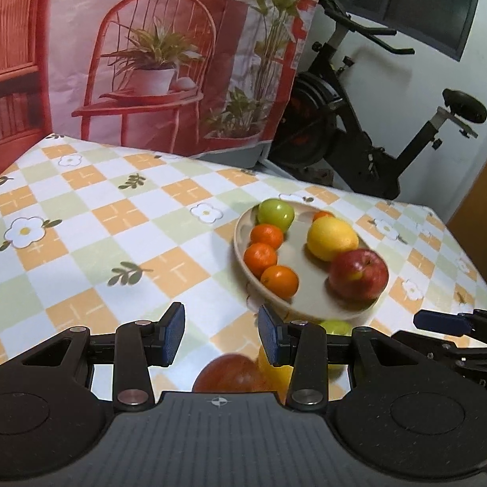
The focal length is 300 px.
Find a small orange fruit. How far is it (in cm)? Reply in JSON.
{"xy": [279, 280], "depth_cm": 28.9}
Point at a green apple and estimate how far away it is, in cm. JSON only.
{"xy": [277, 212], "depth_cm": 36.4}
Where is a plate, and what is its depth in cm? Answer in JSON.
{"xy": [314, 301], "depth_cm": 31.6}
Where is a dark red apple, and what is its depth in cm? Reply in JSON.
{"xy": [233, 371], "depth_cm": 18.5}
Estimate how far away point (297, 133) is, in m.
1.366
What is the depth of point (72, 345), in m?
0.083
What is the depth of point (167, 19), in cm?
65.1
